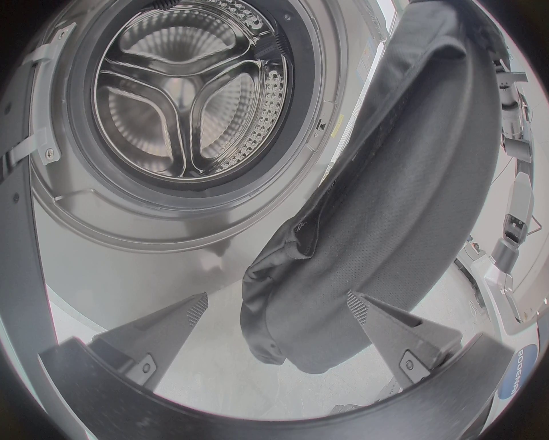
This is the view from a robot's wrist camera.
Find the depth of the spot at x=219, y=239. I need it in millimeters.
257 millimetres
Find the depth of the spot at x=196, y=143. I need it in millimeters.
381 millimetres
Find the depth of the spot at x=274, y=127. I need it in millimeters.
267 millimetres
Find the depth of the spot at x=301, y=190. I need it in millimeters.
345 millimetres
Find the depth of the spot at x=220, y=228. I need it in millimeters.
244 millimetres
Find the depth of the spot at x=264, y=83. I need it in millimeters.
361 millimetres
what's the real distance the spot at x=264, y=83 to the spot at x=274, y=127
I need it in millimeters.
261 millimetres
